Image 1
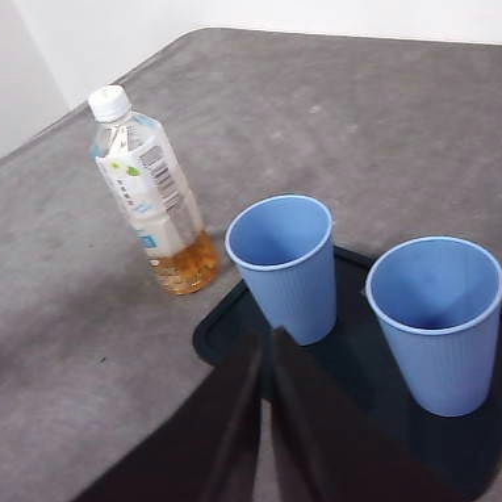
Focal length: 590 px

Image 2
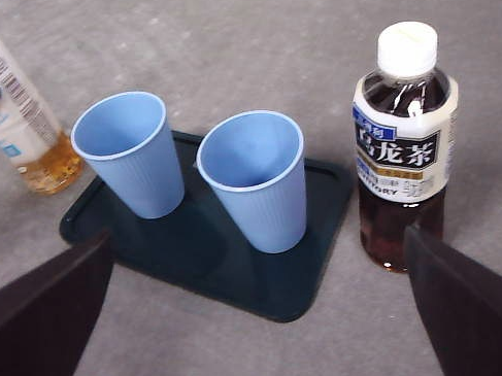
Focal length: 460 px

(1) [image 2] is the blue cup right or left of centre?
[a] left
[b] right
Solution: a
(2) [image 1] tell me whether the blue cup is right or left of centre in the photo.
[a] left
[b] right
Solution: b
